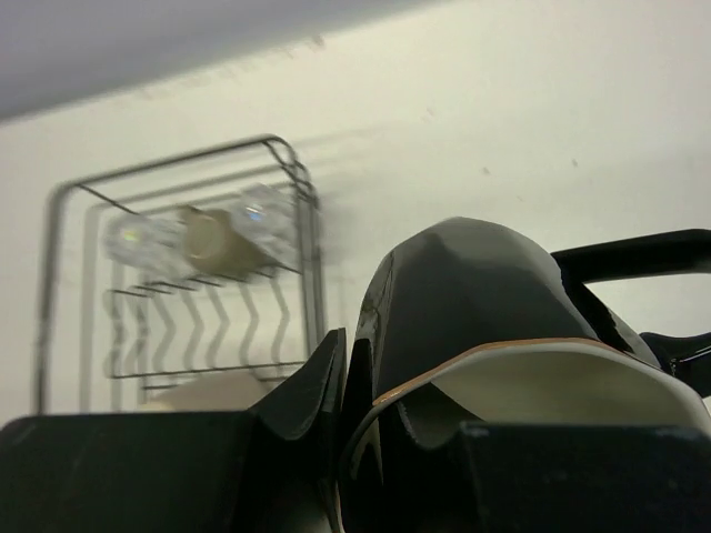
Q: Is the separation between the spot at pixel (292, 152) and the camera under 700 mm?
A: yep
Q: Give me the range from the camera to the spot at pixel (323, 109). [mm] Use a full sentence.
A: The estimated depth of the spot at pixel (323, 109) from the camera is 486 mm.
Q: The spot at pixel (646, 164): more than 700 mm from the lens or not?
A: nope
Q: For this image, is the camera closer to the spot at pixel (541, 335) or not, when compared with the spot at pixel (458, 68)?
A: yep
